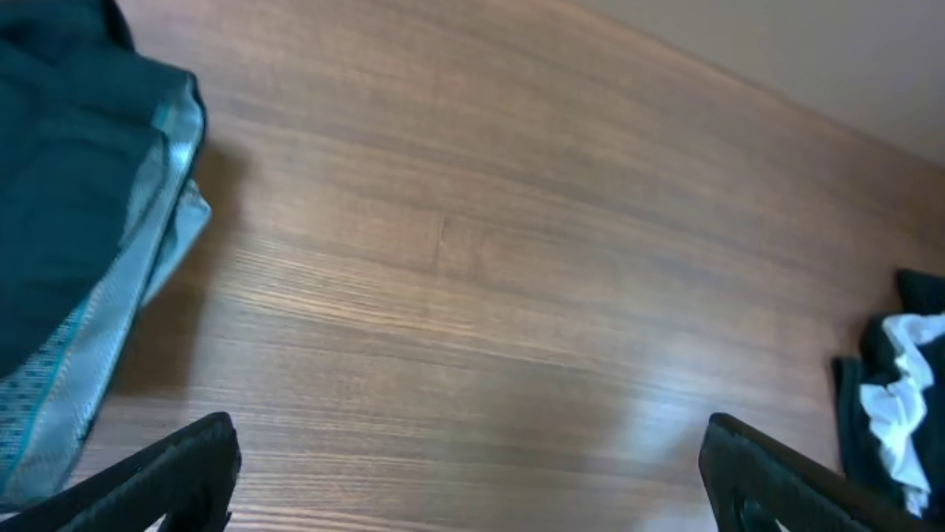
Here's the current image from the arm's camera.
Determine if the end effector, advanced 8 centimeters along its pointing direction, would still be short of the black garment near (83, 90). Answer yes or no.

Yes.

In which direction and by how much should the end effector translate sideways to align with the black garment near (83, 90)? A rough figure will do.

Left: 0.20 meters.

